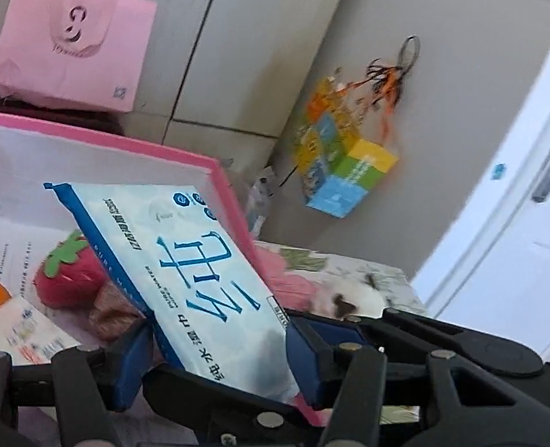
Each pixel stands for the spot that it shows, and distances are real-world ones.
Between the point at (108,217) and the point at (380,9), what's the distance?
1.031 meters
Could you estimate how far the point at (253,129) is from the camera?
1.213 meters
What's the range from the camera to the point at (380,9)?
0.962 meters
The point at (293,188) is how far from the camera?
1.189 meters
